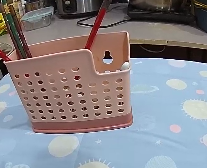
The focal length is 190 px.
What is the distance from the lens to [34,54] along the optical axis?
1.045ft

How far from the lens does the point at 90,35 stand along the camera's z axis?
280 millimetres

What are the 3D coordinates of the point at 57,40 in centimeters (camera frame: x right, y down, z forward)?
(-7.4, -7.3, 30.7)

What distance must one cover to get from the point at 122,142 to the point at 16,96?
0.997 ft

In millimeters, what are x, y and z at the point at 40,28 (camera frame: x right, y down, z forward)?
(-285, -262, 826)

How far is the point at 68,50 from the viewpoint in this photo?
31.4cm

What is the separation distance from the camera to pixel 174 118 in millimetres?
324

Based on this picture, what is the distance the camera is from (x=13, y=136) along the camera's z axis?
0.33 meters

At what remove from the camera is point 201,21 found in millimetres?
668

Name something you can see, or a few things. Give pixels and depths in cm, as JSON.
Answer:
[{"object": "perforated pink plastic utensil caddy", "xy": [74, 95], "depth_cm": 28.5}]

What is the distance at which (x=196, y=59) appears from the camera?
67.7cm

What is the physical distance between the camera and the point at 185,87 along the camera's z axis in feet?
1.33

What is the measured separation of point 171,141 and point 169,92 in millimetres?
137

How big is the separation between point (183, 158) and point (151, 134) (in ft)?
0.23

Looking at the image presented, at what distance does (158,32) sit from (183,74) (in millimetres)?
254

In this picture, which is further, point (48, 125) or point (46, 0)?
point (46, 0)

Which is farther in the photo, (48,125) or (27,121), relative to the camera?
(27,121)

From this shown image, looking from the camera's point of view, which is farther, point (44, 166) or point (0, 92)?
point (0, 92)
